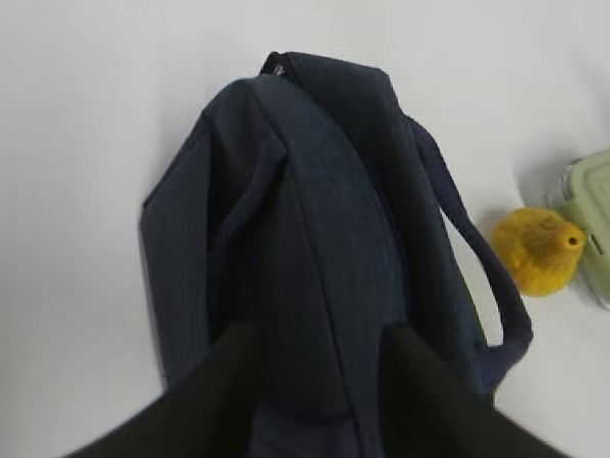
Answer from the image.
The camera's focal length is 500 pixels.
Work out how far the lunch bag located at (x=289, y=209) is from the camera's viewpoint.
22.5 cm

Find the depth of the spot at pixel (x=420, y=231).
22.5 cm

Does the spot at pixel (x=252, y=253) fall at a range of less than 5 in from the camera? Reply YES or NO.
NO

